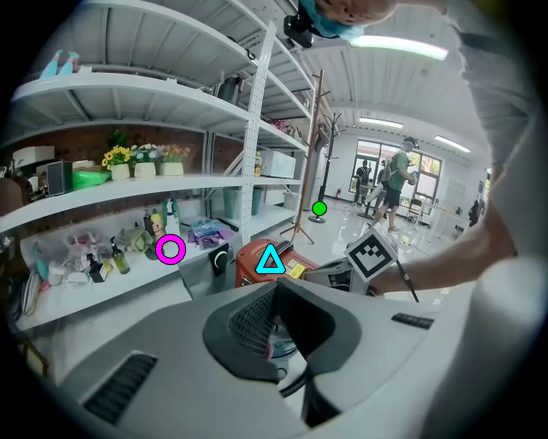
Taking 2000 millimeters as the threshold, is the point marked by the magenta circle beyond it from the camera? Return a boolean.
False

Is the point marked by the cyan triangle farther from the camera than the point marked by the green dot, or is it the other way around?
The point marked by the green dot.

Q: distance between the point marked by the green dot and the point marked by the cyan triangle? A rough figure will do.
1905 millimeters.

